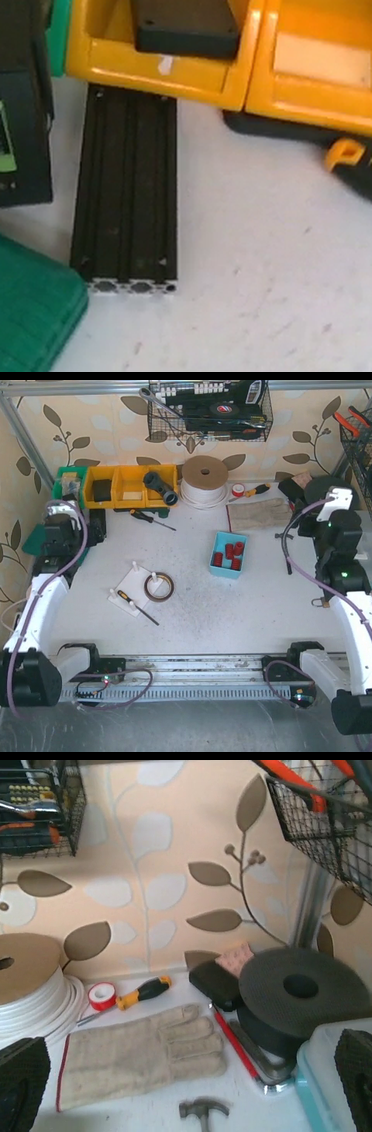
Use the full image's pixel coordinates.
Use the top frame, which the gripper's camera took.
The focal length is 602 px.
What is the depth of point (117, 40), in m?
0.42
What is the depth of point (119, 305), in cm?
33.7
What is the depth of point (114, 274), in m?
0.33
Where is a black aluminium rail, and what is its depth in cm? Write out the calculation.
Pixel: (131, 188)
Opposite edges: (77, 188), (175, 188)
Apparent span = 175 - 77 = 98 px
Real span ~ 5.8 cm
Distance = focal length * real span / apparent span = 602 * 5.8 / 98 = 35.6 cm
